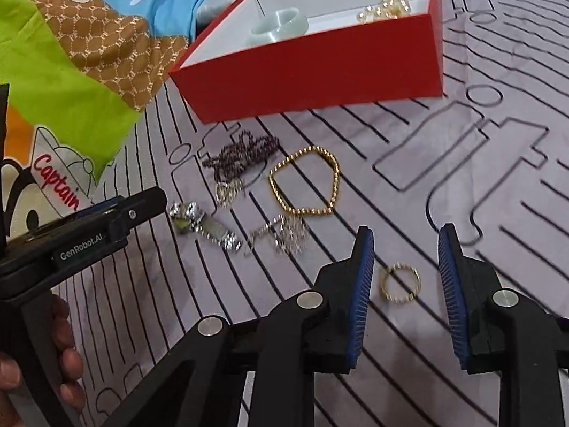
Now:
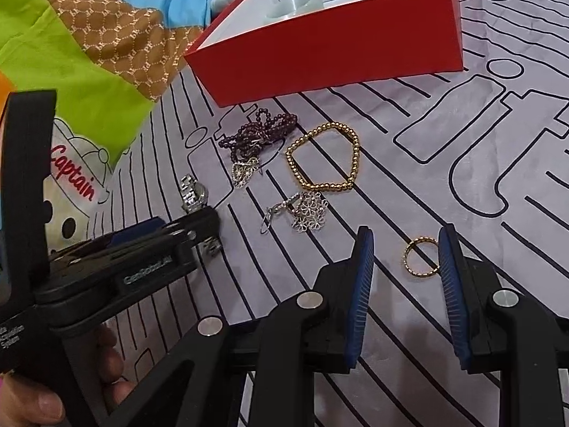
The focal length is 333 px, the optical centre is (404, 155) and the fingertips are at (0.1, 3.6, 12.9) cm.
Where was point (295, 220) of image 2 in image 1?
[277, 244]
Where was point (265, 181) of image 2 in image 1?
[248, 203]
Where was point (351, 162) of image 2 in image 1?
[331, 188]
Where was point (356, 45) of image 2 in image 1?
[338, 69]
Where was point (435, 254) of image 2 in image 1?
[412, 281]
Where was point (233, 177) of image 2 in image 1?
[217, 198]
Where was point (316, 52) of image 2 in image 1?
[299, 75]
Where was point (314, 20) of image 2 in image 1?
[298, 43]
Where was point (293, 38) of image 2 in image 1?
[277, 60]
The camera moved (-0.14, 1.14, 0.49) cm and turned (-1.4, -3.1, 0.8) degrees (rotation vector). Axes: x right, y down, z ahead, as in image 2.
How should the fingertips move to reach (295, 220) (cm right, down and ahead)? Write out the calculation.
Match in image 1: (277, 244)
Lens distortion: too large to triangulate
Depth by eye ≈ 18.4 cm
Right of the camera ≈ -6.4 cm
Down from the camera ≈ 3.8 cm
Offset = (right, down, depth) - fingertips = (-6.4, 3.8, 18.4) - (0.1, 3.6, 12.9) = (-6.5, 0.2, 5.5) cm
Is that point where the fingertips would close? no
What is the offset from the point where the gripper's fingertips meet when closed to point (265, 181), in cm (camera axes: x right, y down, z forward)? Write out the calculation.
Match in image 1: (248, 203)
Lens distortion: too large to triangulate
Depth by eye ≈ 20.8 cm
Right of the camera ≈ -9.3 cm
Down from the camera ≈ 1.7 cm
Offset = (right, down, depth) - fingertips = (-9.3, 1.7, 20.8) - (0.1, 3.6, 12.9) = (-9.4, -1.9, 7.9) cm
Is that point where the fingertips would close? no
